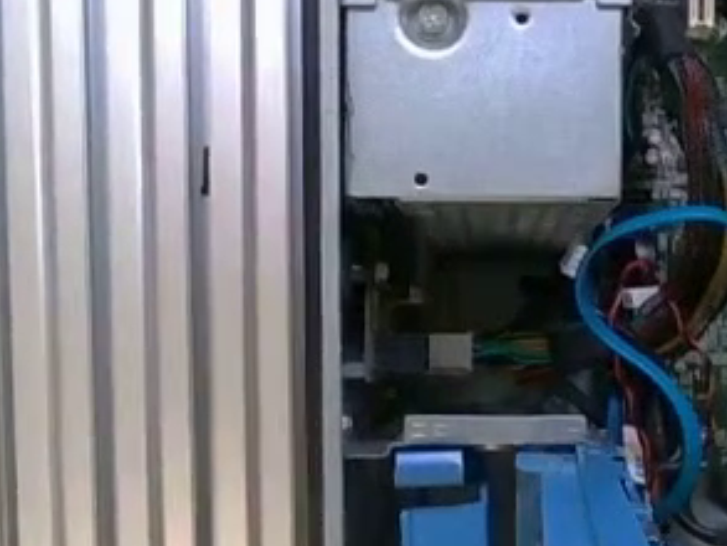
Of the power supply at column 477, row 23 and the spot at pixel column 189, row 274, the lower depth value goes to the power supply at column 477, row 23.
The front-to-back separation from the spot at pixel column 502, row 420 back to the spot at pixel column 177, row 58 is 0.176 m.
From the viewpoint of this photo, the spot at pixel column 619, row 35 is 0.225 m away.
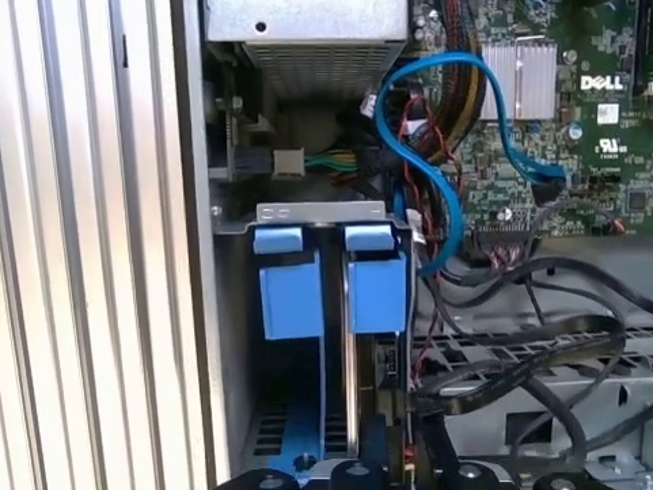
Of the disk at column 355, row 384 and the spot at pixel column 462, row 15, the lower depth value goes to the disk at column 355, row 384.
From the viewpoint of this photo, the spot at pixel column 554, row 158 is 0.322 m away.
